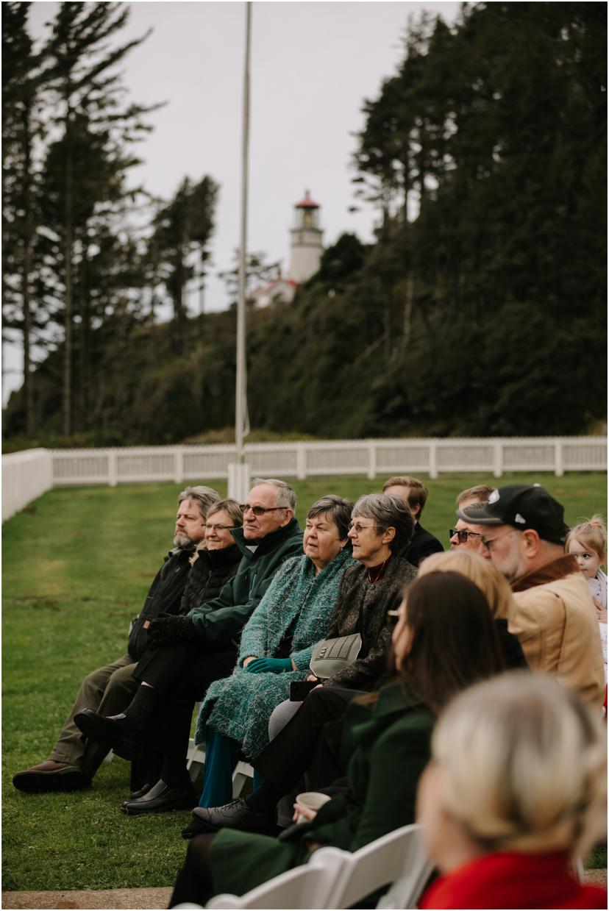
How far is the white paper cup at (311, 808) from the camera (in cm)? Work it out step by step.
Edges: (323, 793), (295, 824)
True size ~ 12.4 cm
Size in the image = sqrt((323 - 295)**2 + (824 - 793)**2) = 42 px
Focal length ~ 1030 px
Depth = focal length * true size / size in the image = 1030 * 12.4 / 42 = 304.1 cm
